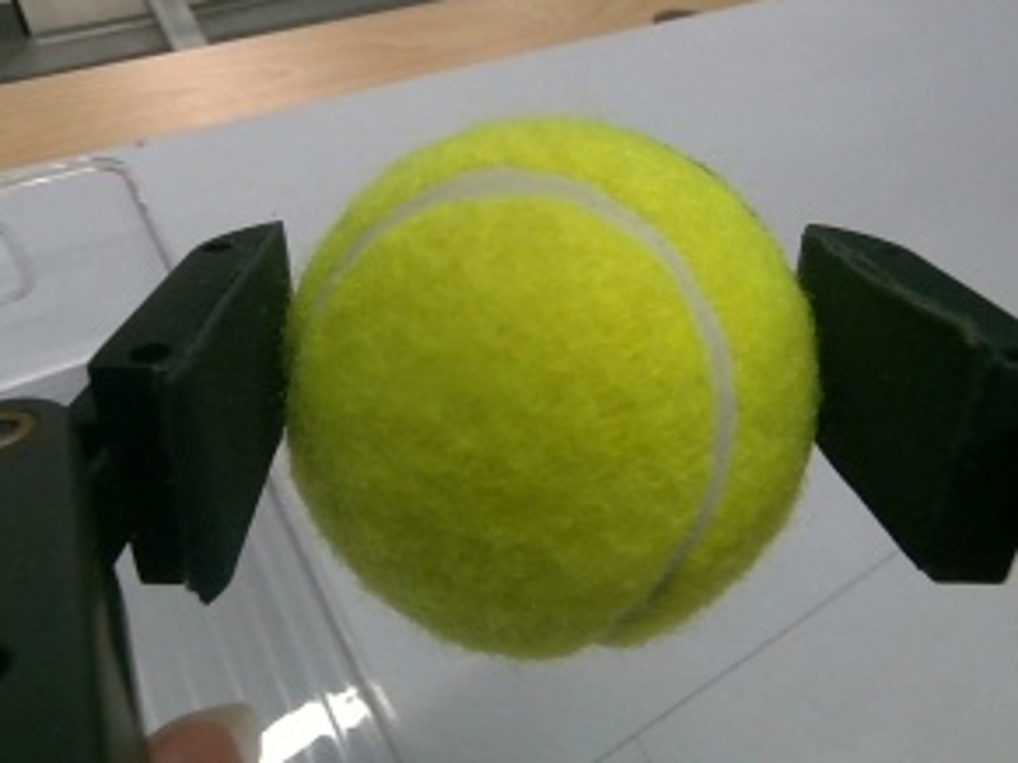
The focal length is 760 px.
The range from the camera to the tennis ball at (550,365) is 7.9cm.
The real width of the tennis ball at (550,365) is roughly 6.5cm.
